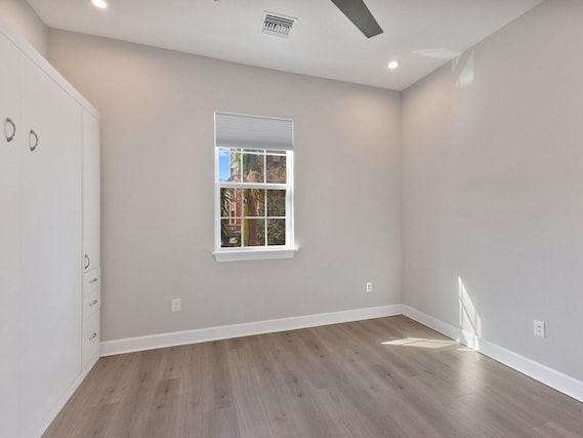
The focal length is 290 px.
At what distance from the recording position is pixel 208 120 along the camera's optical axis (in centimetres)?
290

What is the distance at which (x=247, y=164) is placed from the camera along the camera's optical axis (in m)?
3.12

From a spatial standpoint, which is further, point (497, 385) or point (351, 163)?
point (351, 163)

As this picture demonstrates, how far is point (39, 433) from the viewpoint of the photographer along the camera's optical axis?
5.43ft

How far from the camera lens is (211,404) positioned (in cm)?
192

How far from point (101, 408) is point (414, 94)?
4.06m

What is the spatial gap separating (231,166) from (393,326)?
8.25ft

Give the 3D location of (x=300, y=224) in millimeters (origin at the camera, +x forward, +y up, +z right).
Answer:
(3198, -56, 109)

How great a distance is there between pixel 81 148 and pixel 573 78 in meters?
3.53

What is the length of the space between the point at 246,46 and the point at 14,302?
2536mm

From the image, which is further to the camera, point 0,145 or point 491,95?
point 491,95

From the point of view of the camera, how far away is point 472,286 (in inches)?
103

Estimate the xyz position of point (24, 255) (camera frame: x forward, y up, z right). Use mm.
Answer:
(1539, -190, -1374)

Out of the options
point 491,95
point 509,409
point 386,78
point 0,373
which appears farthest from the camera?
point 386,78

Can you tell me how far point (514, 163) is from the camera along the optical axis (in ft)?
7.41

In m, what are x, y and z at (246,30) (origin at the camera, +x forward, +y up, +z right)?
(2.46, 1.60, -0.38)

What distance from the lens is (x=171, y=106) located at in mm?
2799

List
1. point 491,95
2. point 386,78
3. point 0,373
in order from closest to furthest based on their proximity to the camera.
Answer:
point 0,373 → point 491,95 → point 386,78

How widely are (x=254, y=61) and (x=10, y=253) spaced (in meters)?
2.52

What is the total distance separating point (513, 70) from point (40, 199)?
345cm

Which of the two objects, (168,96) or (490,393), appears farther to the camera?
(168,96)

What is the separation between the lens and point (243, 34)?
8.25 feet

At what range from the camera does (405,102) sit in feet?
11.5
